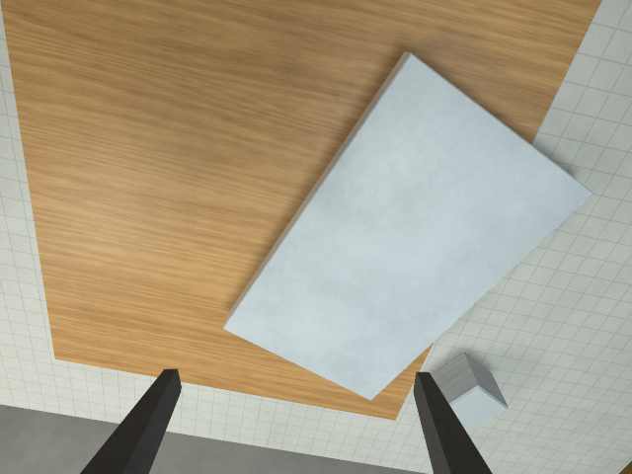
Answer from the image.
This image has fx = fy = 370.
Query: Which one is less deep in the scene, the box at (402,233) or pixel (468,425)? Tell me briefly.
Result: the box at (402,233)
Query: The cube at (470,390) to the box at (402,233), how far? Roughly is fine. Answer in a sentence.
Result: I get 15 cm.
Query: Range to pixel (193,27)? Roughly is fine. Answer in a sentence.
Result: Pixel (193,27) sits about 22 cm away.
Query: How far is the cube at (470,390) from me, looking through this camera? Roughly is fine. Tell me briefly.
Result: Estimated at 30 cm.
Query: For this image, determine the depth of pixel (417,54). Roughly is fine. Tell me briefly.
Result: Roughly 22 cm from the viewpoint.
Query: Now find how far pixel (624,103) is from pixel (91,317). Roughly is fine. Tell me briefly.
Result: About 43 cm, straight-line.
